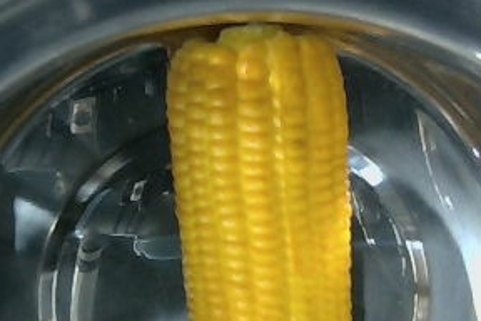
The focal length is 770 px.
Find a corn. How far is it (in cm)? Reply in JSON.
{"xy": [254, 96], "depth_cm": 19.8}
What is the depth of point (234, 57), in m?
0.20
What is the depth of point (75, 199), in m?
0.26
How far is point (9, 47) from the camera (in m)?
0.16
